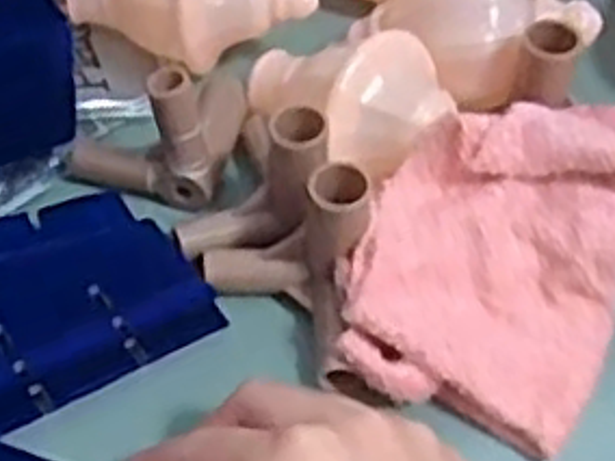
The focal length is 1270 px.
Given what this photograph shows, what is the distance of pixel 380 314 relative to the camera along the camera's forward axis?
1.273 feet

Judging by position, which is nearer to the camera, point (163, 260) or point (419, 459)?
point (419, 459)

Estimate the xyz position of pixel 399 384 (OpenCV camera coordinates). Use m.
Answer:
(0.028, 0.047, 0.389)

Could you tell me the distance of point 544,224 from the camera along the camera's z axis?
0.417m

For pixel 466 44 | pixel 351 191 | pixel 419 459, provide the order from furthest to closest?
1. pixel 466 44
2. pixel 351 191
3. pixel 419 459

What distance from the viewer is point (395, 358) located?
15.31 inches

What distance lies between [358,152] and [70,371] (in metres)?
0.117

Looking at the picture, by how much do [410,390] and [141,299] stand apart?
0.091m

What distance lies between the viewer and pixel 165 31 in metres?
0.464

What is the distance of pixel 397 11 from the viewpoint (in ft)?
1.550

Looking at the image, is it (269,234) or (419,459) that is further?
(269,234)

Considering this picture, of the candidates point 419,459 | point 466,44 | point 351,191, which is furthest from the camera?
point 466,44

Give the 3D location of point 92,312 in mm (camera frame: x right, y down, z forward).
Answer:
(-69, 26, 404)

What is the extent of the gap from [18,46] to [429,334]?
0.539ft

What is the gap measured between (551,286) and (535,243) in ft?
0.048

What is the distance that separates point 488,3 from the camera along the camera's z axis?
457 millimetres

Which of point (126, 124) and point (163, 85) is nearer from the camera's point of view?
point (163, 85)

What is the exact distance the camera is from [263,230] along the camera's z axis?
1.403ft

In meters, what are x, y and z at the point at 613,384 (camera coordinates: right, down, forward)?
(0.124, 0.063, 0.532)

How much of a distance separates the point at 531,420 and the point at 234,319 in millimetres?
99

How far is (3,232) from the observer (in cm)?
41.2

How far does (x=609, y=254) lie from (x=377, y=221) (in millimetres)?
73

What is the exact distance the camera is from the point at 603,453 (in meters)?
0.537
